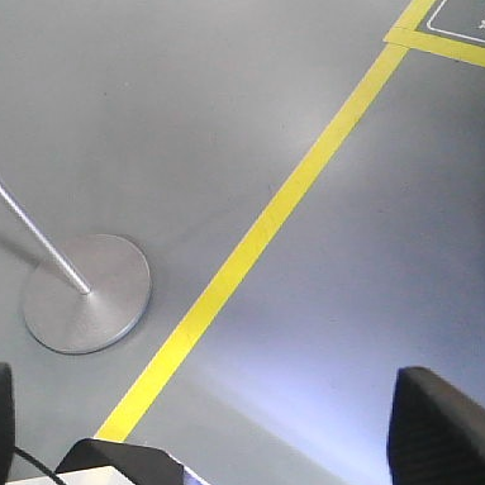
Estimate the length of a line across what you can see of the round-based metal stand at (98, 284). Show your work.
True size ≈ 27.4 cm
Endpoints: (39, 340), (137, 248)
Apparent size = √((137 - 39)² + (340 - 248)²) = 134 px
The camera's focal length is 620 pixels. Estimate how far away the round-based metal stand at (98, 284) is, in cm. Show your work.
Depth = focal length × true size / apparent size = 620 × 27.4 / 134 = 126.8 cm
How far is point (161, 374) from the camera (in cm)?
118.9
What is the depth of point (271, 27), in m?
1.662
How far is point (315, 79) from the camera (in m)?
1.516
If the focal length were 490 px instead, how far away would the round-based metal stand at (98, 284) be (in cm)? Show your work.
Depth = focal length × true size / apparent size = 490 × 27.4 / 134 = 100.2 cm
